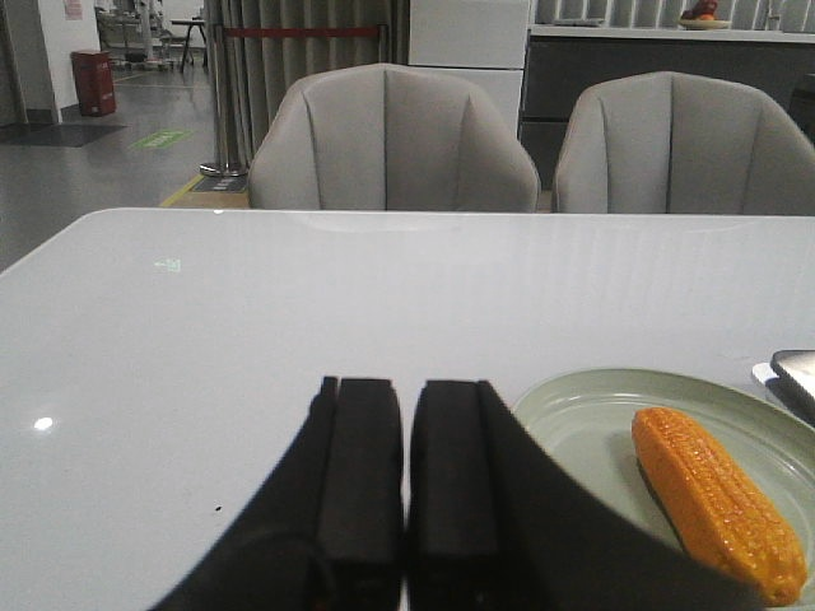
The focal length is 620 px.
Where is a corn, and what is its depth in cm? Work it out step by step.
Position in the image: (729, 525)
Endpoints: (680, 538), (748, 478)
Apparent span = √((748 − 680)² + (538 − 478)²) = 91 px
Real span ≈ 4.7 cm
Distance = focal length × real span / apparent span = 620 × 4.7 / 91 = 32.0 cm
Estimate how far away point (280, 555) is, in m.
0.07
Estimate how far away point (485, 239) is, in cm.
77.8
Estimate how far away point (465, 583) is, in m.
0.08
